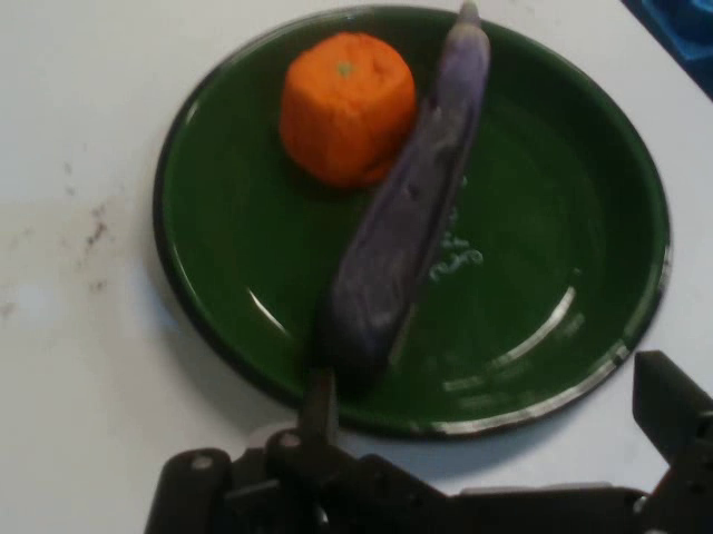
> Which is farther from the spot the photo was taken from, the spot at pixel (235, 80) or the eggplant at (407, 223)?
the spot at pixel (235, 80)
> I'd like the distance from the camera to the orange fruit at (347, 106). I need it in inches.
11.2 inches
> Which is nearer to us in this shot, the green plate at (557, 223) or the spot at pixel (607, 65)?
the green plate at (557, 223)
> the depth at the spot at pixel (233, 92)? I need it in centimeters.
32.2 centimeters
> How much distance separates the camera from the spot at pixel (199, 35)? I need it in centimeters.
36.5 centimeters
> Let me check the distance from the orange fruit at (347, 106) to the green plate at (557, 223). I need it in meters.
0.117 meters
